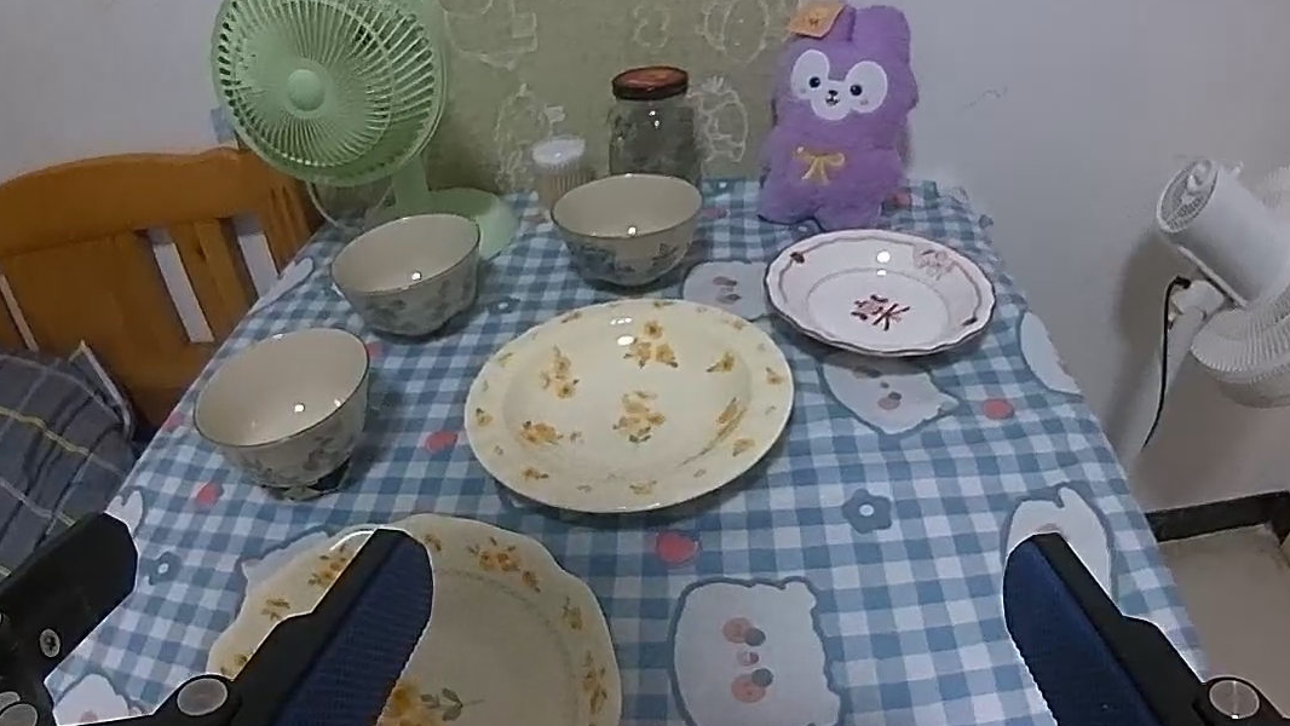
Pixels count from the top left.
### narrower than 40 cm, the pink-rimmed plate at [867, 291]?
yep

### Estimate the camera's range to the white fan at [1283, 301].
60.5 cm

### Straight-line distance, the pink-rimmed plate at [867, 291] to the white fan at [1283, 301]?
46.2 cm

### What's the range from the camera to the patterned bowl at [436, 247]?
59.3 cm

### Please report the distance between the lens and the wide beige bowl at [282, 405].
44.5 cm

